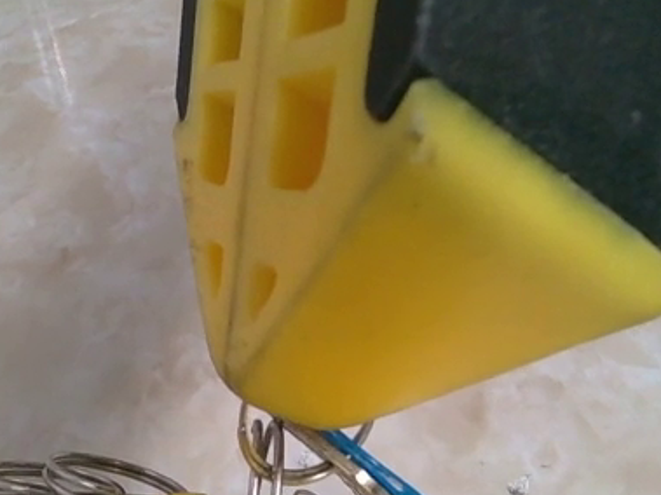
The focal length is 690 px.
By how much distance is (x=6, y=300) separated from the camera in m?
0.292

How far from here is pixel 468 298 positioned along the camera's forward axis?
0.193ft

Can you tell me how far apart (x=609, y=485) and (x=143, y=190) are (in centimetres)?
24.5

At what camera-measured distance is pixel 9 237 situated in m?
0.321

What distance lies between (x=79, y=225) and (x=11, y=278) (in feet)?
0.143

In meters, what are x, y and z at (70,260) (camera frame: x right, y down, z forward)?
(-0.123, 0.006, 0.312)

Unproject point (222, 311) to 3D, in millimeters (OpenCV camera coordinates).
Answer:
(-12, 7, 72)

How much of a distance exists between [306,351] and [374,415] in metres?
0.015

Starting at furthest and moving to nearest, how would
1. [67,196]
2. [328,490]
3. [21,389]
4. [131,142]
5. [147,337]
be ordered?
[131,142] > [67,196] > [147,337] > [21,389] > [328,490]

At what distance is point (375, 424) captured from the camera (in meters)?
0.260

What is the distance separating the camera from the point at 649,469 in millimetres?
254

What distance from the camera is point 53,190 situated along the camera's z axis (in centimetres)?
34.7

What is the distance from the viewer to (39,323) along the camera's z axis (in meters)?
0.284

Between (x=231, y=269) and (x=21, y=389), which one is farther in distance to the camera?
(x=21, y=389)

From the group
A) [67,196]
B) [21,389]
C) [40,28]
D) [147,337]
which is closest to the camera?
[21,389]

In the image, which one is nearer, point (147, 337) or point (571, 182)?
point (571, 182)

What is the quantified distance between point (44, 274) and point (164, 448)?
11.1cm

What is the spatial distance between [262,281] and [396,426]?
8.12 inches

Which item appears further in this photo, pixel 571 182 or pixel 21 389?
pixel 21 389

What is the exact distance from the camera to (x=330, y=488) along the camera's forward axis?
0.786 ft

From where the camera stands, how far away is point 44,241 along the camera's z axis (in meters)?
0.320

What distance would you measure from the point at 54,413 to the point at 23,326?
4.9 cm

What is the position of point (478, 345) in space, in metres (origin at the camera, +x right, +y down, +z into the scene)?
(0.013, 0.009, 0.064)
